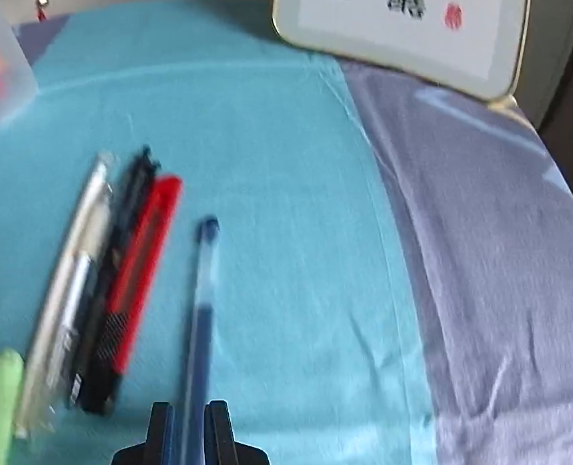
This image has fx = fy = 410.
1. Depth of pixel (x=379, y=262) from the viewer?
From where the picture was taken, pixel (x=379, y=262) is about 18.3cm away.
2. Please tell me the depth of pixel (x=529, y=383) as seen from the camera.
Measured from the camera, pixel (x=529, y=383) is 15.2cm away.
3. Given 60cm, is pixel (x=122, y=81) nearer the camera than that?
yes
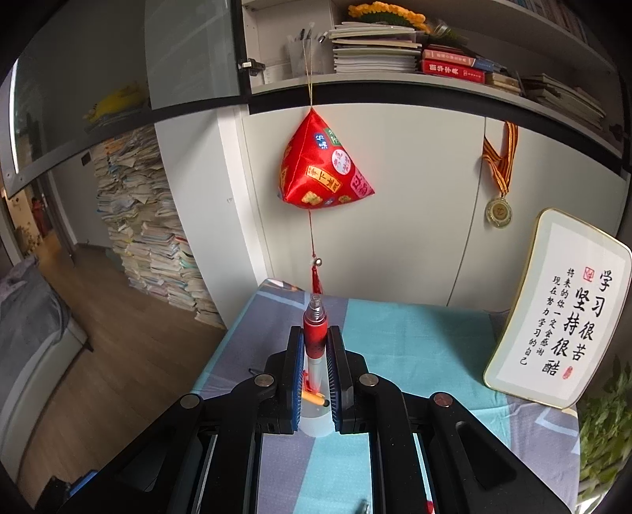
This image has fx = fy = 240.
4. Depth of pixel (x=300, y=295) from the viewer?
From where the picture was taken, pixel (x=300, y=295) is about 42.3cm away.
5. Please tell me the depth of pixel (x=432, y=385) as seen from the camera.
Measured from the camera, pixel (x=432, y=385) is 26.3cm away.
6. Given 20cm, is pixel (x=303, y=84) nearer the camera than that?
no
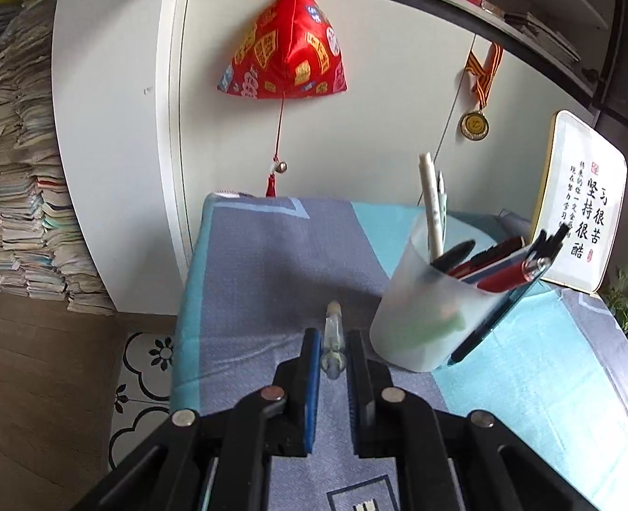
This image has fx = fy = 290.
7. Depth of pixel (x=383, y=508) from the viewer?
From where the picture was taken, pixel (x=383, y=508) is about 11.7cm away.
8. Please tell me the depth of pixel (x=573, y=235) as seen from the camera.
Measured from the camera, pixel (x=573, y=235) is 28.3cm away.
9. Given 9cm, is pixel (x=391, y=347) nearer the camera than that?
no
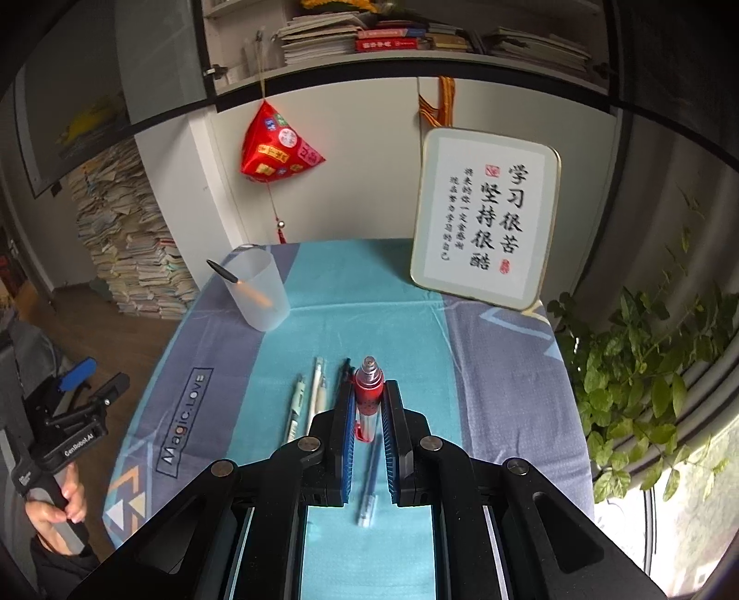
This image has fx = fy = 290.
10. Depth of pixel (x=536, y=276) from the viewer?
From where the picture was taken, pixel (x=536, y=276) is about 34.1cm away.
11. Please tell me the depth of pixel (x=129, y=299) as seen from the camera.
Measured from the camera, pixel (x=129, y=299) is 119.0cm away.
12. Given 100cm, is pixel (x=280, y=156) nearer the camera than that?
yes
